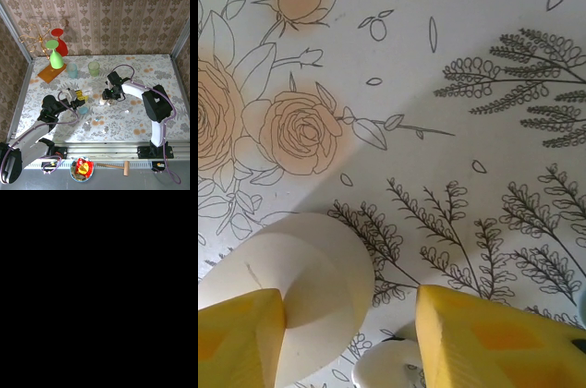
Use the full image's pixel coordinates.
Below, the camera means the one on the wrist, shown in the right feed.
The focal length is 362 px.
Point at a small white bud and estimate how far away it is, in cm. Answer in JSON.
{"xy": [381, 367], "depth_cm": 10.7}
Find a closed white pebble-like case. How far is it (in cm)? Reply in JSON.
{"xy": [310, 278], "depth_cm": 9.7}
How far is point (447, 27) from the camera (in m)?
0.09
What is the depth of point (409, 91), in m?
0.10
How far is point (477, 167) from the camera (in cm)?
9.4
